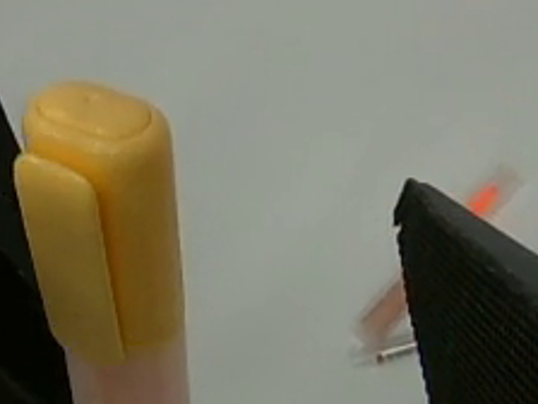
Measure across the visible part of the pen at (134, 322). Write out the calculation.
Physical size ~ 2.2 cm
Opposite edges: (50, 329), (182, 319)
Size in pixels = sqrt((182 - 50)**2 + (329 - 319)**2) = 132 px
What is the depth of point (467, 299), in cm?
11.5
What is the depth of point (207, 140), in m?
0.544
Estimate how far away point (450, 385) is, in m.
0.122
